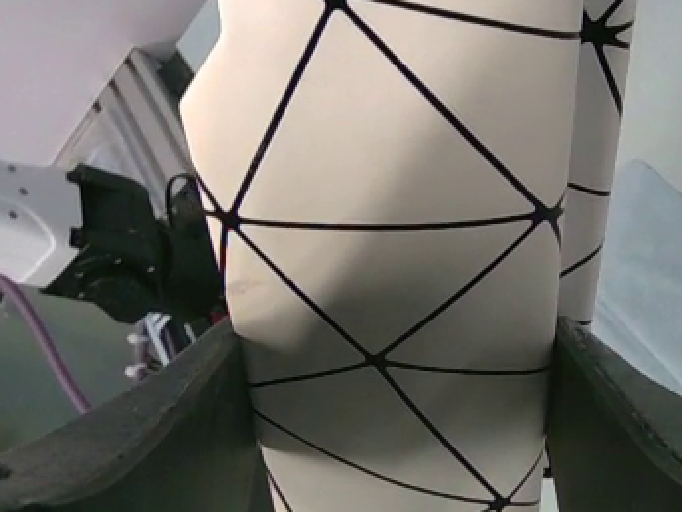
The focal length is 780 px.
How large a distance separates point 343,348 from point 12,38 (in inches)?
28.81

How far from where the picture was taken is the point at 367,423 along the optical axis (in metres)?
0.132

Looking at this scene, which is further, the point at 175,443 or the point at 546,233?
the point at 546,233

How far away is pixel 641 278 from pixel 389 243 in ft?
1.080

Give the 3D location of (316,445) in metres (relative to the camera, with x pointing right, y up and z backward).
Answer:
(-0.004, -0.033, -0.137)

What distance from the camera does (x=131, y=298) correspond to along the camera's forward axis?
534 millimetres

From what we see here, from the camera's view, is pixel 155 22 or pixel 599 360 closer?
pixel 599 360

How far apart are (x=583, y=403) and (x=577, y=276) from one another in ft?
0.103

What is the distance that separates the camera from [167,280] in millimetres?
554

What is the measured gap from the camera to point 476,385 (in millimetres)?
127

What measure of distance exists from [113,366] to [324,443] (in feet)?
1.975

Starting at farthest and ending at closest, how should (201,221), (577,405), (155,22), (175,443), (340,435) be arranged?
(155,22), (201,221), (340,435), (577,405), (175,443)

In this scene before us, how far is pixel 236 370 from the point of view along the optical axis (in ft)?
0.401

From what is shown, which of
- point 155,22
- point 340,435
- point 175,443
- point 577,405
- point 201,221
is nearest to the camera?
point 175,443

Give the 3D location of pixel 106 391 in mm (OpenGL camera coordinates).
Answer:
(-204, -119, -702)

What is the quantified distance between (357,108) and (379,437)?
0.194 feet

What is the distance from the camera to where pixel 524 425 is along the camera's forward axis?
133 millimetres

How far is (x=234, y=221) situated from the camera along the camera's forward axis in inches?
4.51

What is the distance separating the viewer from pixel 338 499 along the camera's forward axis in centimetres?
14.4

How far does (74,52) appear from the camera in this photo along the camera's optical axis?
786mm

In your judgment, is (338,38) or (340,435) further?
(340,435)

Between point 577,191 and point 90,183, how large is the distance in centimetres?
45.0

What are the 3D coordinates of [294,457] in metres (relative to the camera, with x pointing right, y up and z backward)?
(-0.008, -0.036, -0.140)
